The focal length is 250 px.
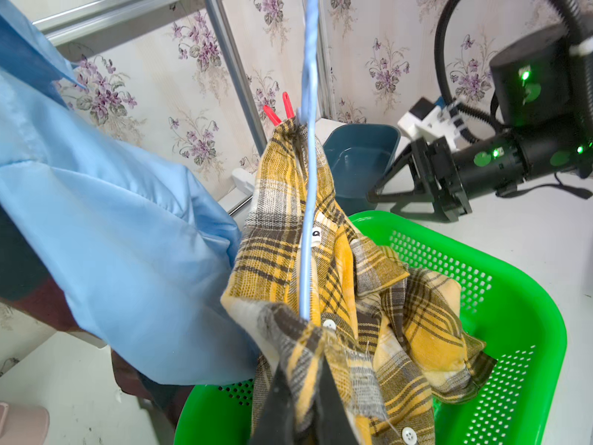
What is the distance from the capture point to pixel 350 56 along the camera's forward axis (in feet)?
2.29

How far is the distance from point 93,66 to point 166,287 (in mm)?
472

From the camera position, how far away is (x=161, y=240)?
18.1cm

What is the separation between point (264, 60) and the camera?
0.65 m

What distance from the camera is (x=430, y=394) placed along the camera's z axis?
0.26 meters

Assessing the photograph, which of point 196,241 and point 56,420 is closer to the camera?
point 196,241

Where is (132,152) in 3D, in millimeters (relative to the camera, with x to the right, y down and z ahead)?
(-124, -50, 194)

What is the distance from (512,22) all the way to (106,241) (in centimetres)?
69.0

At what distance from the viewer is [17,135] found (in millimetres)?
106

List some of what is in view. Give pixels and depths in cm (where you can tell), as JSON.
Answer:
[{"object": "red clothespin", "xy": [272, 115]}, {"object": "green basket", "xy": [530, 297], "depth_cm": 25.8}, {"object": "tilted blue hanger", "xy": [309, 154]}, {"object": "yellow plaid shirt", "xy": [337, 269]}]

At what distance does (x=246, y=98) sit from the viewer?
0.38m

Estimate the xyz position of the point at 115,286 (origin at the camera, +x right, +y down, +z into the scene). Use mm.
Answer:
(-92, 31, 132)

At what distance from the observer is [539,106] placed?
20.5cm

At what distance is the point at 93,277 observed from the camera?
0.12 meters

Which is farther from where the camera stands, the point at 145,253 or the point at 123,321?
the point at 145,253

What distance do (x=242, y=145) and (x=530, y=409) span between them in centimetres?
68.5

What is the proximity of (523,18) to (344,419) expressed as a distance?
2.205 ft

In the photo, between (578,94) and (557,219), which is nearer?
(578,94)
